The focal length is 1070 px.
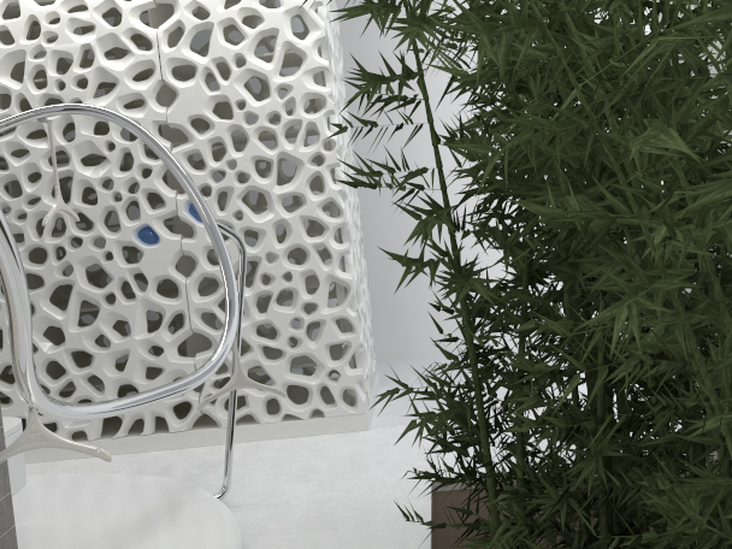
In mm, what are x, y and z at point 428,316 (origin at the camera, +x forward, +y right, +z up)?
(8659, 502, -333)

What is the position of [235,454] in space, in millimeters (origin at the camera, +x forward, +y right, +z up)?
(6262, -752, -1034)

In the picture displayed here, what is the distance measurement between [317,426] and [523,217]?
3.58 m

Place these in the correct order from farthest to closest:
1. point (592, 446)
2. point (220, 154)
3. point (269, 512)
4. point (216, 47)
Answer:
point (220, 154)
point (216, 47)
point (269, 512)
point (592, 446)

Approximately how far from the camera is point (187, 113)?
6344mm

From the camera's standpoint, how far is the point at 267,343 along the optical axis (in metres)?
6.46

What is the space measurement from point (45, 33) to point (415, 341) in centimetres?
384

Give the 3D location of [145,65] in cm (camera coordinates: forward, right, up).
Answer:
(636, -132, 125)

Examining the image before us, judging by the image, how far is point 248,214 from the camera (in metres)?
6.39

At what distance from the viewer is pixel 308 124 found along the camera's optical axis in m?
6.33

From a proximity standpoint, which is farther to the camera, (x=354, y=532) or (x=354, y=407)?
(x=354, y=407)

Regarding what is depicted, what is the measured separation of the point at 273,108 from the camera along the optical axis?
6.31 meters

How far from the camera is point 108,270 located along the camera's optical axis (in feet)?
21.2

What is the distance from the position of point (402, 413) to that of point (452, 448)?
297cm

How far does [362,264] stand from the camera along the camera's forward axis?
735 centimetres

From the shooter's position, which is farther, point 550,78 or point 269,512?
point 269,512

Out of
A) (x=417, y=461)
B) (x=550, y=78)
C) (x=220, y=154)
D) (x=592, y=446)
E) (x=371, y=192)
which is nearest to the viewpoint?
(x=592, y=446)

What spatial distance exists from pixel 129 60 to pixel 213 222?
5.60 feet

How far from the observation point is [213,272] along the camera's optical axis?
643cm

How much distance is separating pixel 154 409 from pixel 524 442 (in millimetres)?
3075

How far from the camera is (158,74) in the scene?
6.33 m

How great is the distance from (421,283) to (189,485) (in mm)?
3825

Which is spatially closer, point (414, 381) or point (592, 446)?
point (592, 446)
